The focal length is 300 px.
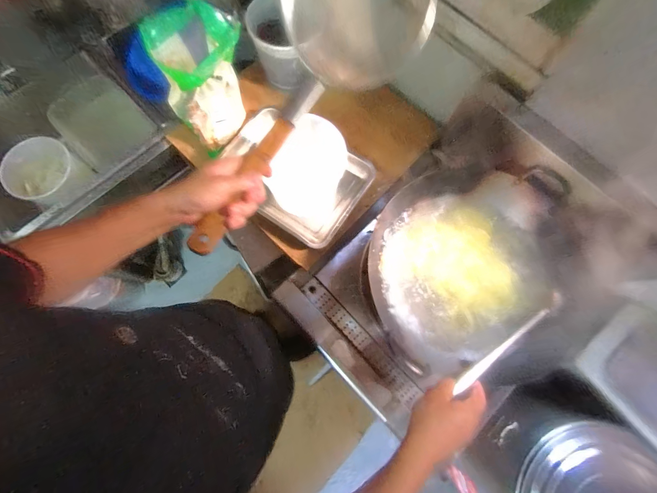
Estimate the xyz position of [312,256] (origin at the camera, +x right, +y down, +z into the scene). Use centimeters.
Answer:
(-4.1, 2.7, 77.6)

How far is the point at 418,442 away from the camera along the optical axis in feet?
1.437

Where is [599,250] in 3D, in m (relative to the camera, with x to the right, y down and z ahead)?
(0.551, 0.008, 0.612)

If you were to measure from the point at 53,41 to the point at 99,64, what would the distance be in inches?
4.68

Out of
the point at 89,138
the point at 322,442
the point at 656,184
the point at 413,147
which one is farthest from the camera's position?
the point at 322,442

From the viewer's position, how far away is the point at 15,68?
0.880m

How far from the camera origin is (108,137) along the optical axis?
1028mm

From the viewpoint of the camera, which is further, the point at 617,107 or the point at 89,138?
the point at 89,138

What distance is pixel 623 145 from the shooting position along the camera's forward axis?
57.1 centimetres

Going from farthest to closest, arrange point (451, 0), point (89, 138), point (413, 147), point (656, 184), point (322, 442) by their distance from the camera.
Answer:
point (322, 442), point (89, 138), point (413, 147), point (451, 0), point (656, 184)

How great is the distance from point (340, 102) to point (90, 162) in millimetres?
860

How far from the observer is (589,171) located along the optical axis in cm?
62.1

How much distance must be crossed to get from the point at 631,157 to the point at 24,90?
5.290 ft

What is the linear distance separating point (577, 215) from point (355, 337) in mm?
582

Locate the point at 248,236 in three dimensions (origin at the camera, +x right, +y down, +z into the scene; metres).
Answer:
(-0.226, -0.027, 0.834)

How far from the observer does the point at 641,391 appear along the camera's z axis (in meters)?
1.018

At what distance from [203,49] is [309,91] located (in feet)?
1.118

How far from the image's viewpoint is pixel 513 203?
2.337ft

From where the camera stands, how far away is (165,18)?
628mm

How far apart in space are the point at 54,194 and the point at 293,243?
31.03 inches

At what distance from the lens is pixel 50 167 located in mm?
952

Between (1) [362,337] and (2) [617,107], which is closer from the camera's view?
(2) [617,107]

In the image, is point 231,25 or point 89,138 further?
point 89,138
